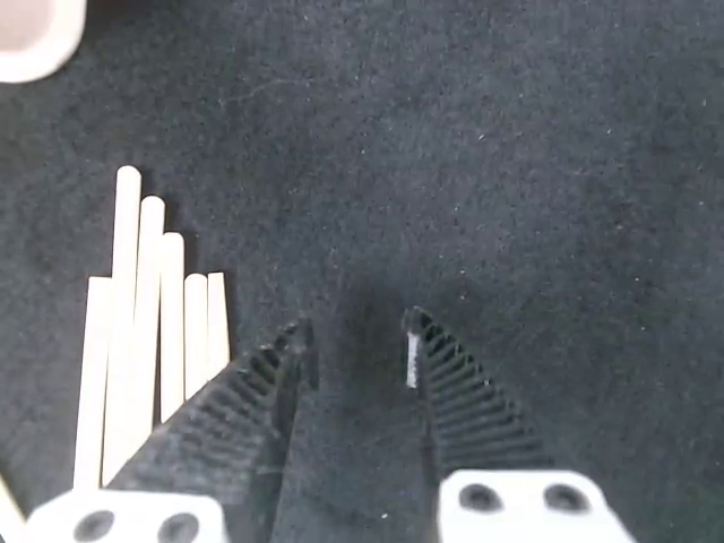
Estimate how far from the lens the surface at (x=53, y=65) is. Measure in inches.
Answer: 5.5
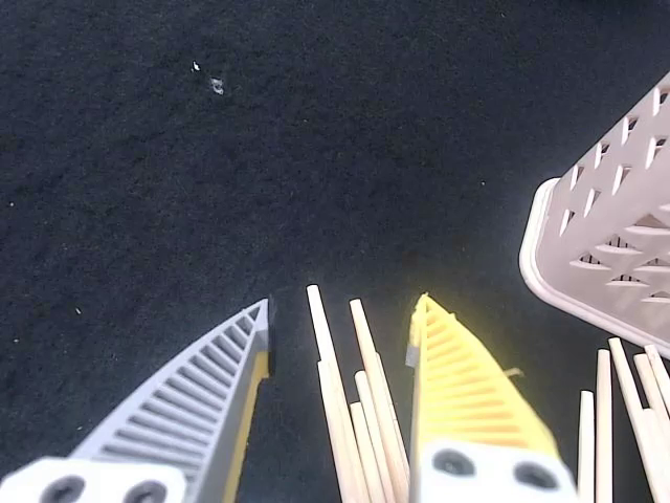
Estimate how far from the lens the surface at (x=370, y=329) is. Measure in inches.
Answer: 7.6
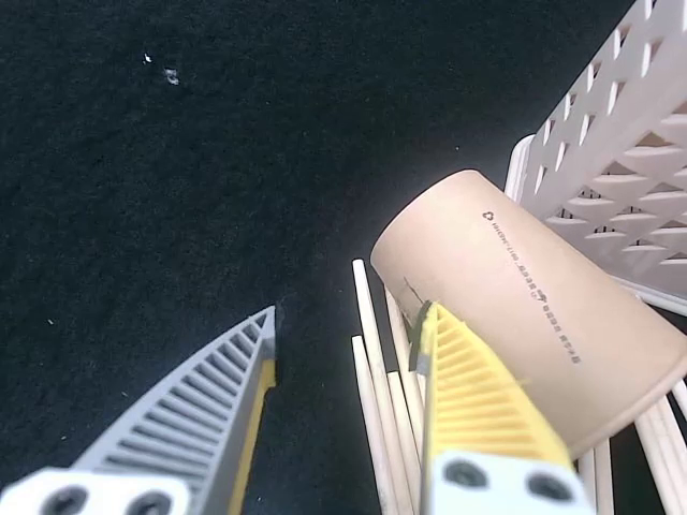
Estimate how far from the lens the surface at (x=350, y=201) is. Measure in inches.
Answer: 8.5
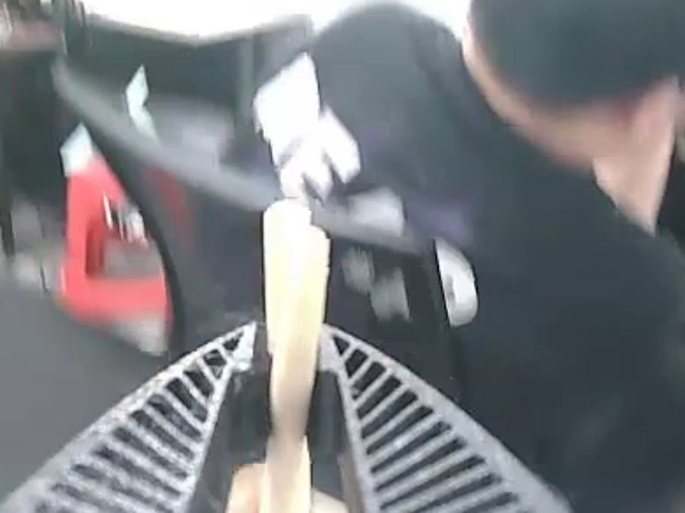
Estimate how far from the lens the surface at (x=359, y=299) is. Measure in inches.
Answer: 23.2
